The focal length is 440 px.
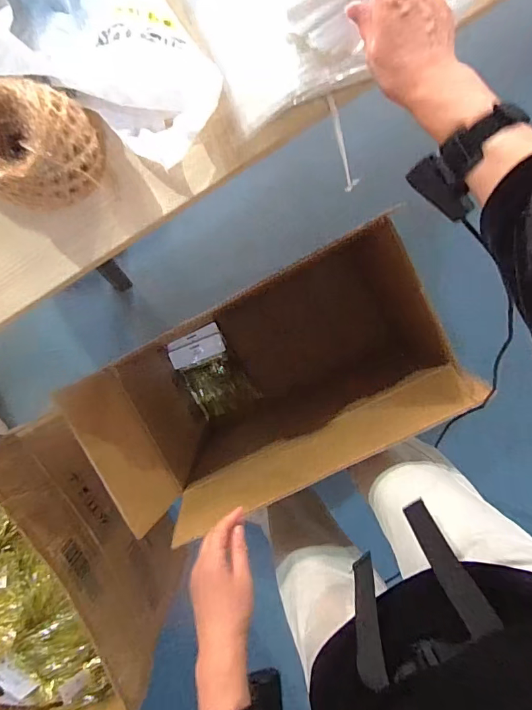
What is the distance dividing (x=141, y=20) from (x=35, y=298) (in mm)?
393

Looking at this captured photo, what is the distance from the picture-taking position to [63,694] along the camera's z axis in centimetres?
97.7

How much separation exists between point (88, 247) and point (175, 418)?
0.63 m

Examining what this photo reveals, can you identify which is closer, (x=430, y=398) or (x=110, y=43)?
(x=110, y=43)

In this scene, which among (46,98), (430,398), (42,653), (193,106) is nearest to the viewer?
(46,98)

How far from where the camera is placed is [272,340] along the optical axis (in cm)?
126.8

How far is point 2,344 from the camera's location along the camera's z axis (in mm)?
1434

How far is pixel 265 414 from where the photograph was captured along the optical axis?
1.32 metres

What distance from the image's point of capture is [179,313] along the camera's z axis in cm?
142.5

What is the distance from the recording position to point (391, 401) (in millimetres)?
895

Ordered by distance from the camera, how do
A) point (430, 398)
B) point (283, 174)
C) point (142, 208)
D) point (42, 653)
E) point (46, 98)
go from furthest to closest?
point (283, 174) → point (42, 653) → point (430, 398) → point (142, 208) → point (46, 98)

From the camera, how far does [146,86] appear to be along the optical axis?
0.55 m

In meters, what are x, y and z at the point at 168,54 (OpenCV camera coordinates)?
(-0.120, -0.371, 0.543)

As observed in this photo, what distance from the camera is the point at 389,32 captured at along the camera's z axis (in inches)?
15.37

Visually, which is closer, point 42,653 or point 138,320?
point 42,653

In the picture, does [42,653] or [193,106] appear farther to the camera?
[42,653]

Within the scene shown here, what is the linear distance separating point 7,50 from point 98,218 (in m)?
0.20

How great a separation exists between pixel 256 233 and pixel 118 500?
0.88 metres

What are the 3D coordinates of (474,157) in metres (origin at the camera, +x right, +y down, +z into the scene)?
(0.174, -0.164, 0.366)

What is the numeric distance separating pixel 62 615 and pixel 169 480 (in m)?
0.36

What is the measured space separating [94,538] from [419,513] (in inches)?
29.37

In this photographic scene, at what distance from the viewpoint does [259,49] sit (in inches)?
21.35

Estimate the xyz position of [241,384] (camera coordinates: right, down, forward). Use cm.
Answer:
(-7.3, 8.9, 132.8)
